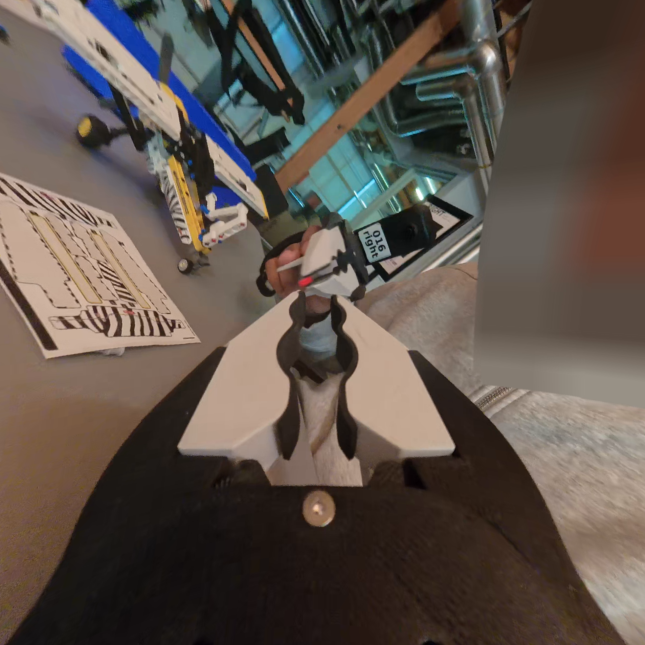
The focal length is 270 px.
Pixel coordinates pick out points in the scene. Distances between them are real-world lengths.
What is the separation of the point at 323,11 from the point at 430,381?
5819 mm

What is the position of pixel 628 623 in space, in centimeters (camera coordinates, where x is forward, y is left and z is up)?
(14.7, -16.7, -16.5)

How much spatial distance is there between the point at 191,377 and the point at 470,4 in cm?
321.8

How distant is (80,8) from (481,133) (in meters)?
3.219

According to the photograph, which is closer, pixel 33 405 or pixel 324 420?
pixel 33 405

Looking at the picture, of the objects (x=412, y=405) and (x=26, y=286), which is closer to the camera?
(x=412, y=405)

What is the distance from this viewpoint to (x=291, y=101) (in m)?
1.456

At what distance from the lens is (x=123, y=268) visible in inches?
8.23

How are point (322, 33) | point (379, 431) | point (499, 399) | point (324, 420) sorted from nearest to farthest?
point (379, 431) → point (499, 399) → point (324, 420) → point (322, 33)

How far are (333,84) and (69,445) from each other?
5.701 metres

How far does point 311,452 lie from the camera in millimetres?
252

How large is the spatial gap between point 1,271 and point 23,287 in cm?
1.1

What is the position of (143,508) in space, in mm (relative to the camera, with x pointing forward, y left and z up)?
(53, 35, -37)

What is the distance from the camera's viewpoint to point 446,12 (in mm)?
2321

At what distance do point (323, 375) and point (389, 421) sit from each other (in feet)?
1.109

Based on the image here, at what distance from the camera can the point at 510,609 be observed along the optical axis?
39mm

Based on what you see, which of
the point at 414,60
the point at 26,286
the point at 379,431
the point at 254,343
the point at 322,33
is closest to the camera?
the point at 379,431

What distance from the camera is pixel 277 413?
72mm

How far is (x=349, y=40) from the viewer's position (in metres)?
4.098

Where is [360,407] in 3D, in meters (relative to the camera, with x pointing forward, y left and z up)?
(0.074, -0.010, -0.023)

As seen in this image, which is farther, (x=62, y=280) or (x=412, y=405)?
(x=62, y=280)

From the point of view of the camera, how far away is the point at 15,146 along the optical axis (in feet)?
0.668

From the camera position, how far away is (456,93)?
94.24 inches
